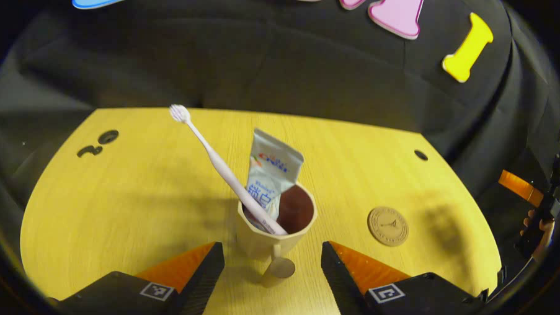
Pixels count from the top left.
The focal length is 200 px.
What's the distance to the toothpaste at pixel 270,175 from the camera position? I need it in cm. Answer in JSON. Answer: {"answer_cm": 16.8}
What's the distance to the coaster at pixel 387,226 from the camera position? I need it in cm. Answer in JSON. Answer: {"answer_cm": 29.1}
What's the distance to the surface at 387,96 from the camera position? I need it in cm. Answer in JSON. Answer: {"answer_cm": 44.0}
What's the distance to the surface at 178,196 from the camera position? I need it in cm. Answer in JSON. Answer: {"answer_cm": 26.6}
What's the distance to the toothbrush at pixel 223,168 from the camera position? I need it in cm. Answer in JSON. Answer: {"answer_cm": 16.8}
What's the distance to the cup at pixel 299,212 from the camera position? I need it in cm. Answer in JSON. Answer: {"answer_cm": 20.0}
